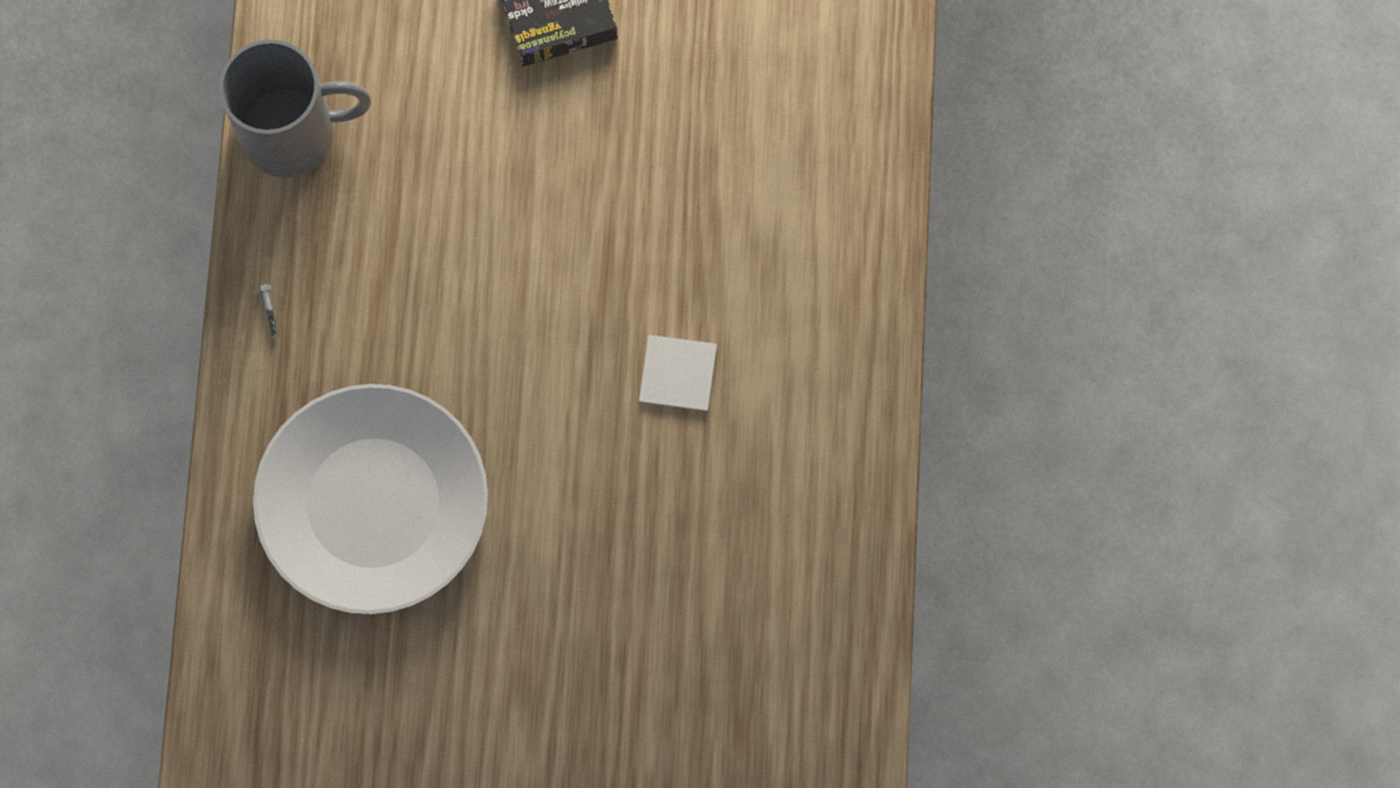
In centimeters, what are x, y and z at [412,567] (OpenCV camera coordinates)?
(-23.0, 13.9, 235.4)

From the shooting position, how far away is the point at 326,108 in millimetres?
2392

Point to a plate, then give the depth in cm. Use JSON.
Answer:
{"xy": [370, 498], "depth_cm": 237.1}

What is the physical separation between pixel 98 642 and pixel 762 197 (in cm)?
100.9

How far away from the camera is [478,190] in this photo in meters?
2.437

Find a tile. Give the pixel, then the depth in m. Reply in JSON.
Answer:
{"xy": [677, 373], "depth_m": 2.396}

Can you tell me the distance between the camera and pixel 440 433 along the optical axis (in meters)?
2.372

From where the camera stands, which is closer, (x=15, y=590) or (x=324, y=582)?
(x=324, y=582)

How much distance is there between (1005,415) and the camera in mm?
3120

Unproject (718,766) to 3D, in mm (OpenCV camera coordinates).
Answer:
(15, 295, 2328)

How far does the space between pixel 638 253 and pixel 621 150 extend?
9.0 centimetres

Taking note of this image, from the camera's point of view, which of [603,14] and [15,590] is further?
[15,590]

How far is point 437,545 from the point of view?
92.85 inches

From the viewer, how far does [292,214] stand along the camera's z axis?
2.431 m

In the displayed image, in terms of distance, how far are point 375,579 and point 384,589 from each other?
0.013 metres

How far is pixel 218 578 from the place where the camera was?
2.359 meters

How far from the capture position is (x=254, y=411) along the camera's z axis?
239.2 cm

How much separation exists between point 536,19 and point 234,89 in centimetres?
25.7
